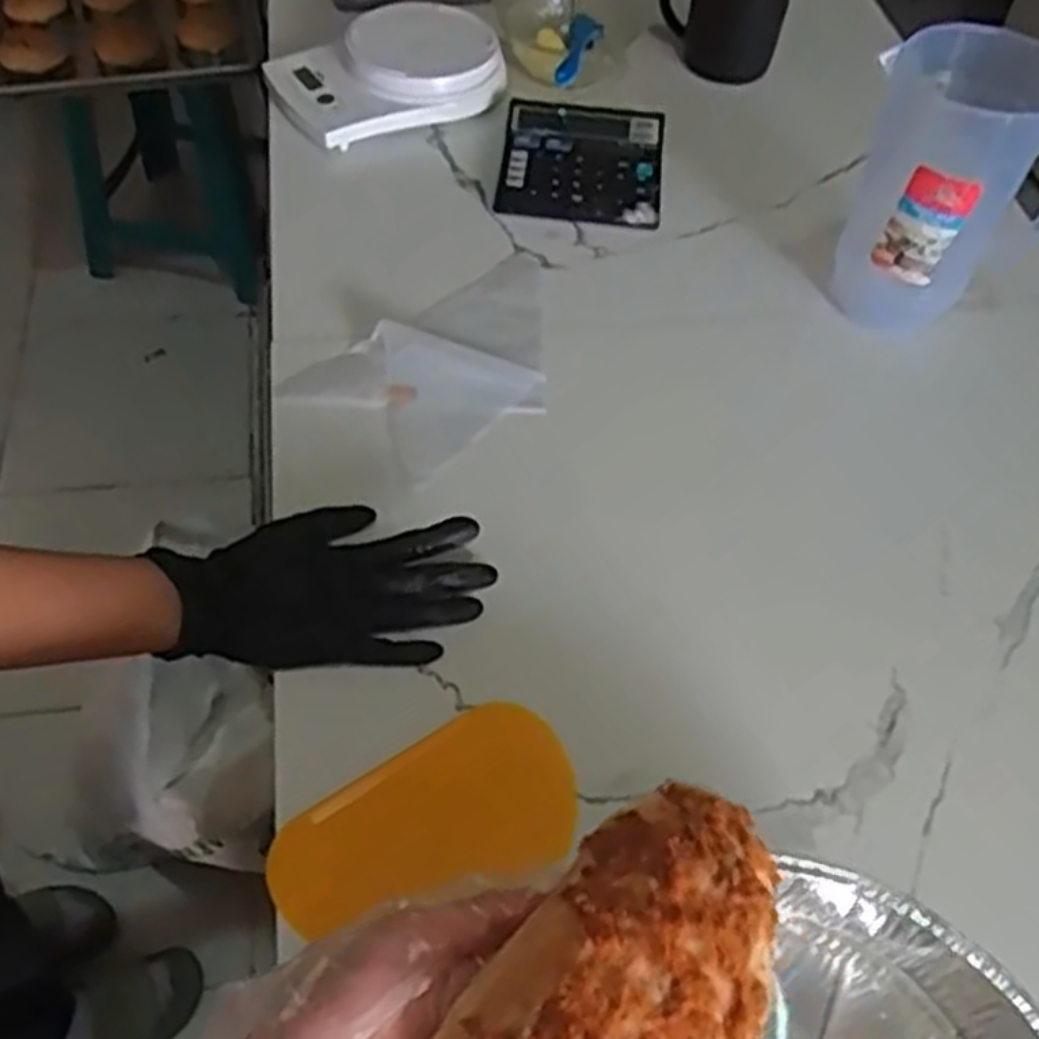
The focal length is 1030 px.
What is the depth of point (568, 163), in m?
0.809
